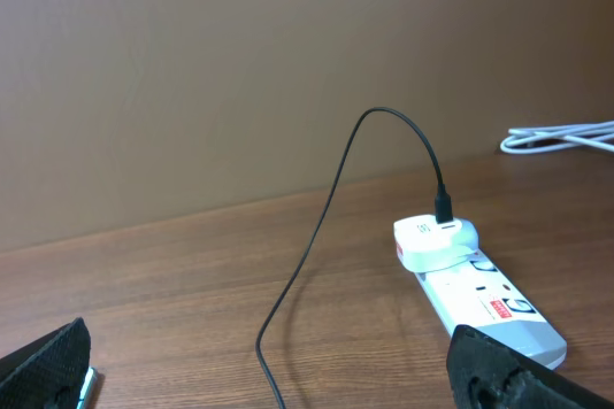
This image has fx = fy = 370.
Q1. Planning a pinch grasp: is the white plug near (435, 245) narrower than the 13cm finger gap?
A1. yes

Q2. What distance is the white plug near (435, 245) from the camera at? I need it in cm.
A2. 33.1

